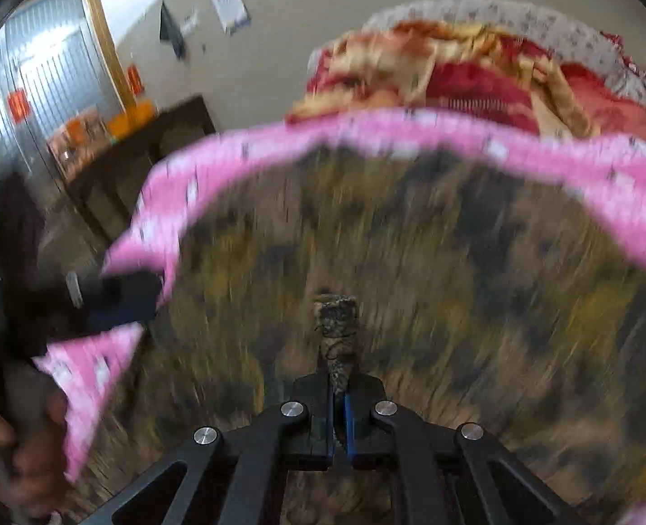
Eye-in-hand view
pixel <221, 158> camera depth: 13.6 inches
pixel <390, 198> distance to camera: 8.1 inches
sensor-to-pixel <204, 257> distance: 10.5 inches
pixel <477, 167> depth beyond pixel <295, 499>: 3.6 inches
